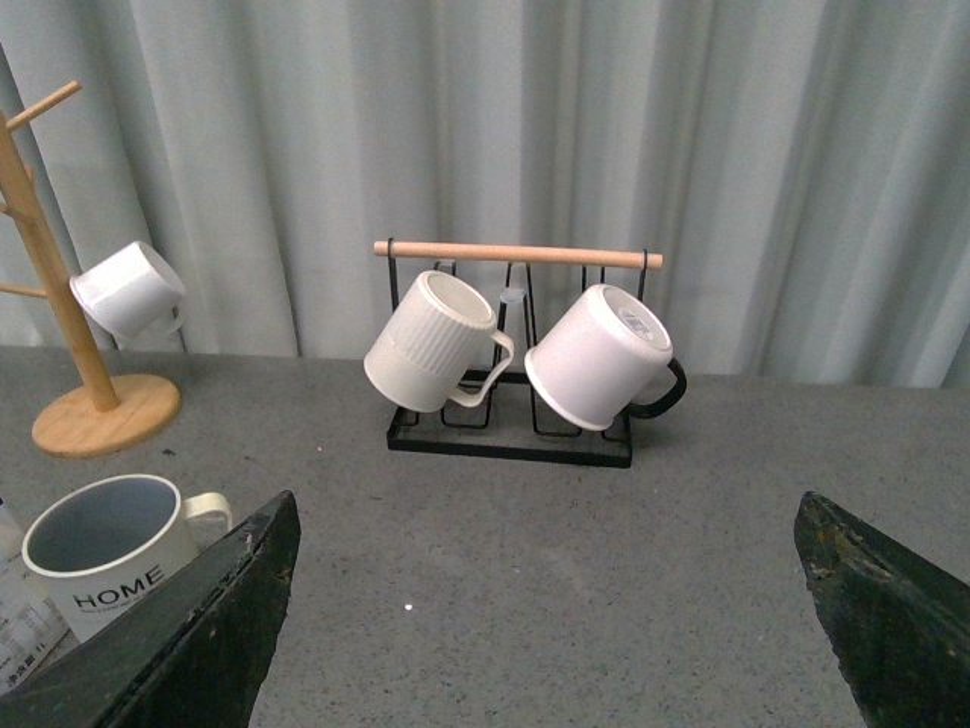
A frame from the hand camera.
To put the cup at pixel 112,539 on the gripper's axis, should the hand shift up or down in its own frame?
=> Down
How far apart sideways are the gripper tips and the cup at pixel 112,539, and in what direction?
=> Left by 9.8 in
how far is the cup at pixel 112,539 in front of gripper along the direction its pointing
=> Around 8.0 in
